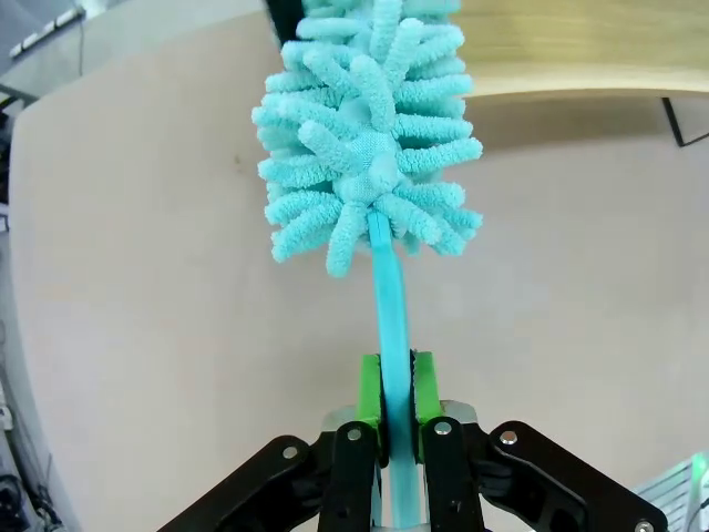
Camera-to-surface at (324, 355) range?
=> Approximately 356 millimetres.
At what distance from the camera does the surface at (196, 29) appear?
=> Approximately 365 millimetres.
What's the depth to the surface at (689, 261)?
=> Approximately 348 millimetres.
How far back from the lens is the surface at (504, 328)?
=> Approximately 352 millimetres.
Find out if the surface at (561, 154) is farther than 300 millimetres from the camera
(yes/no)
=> Yes.
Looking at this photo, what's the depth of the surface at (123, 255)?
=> Approximately 362 millimetres.
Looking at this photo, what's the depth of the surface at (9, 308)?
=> Approximately 371 millimetres.
